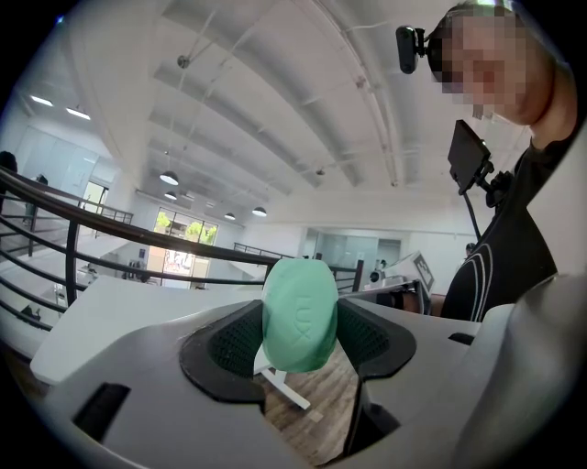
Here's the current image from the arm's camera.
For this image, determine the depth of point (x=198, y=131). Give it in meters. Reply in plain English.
The estimated depth of point (x=198, y=131) from the camera is 2.72 metres.
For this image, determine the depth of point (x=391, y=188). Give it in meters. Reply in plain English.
The estimated depth of point (x=391, y=188) from the camera is 3.22 metres.
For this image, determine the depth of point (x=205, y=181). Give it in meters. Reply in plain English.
The estimated depth of point (x=205, y=181) from the camera is 5.08 metres.
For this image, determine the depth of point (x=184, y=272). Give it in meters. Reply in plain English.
The estimated depth of point (x=184, y=272) from the camera is 5.43 metres.
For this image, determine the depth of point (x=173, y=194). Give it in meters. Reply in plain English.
The estimated depth of point (x=173, y=194) from the camera is 4.20 metres.
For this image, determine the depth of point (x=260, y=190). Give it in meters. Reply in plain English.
The estimated depth of point (x=260, y=190) from the camera is 5.66 metres.
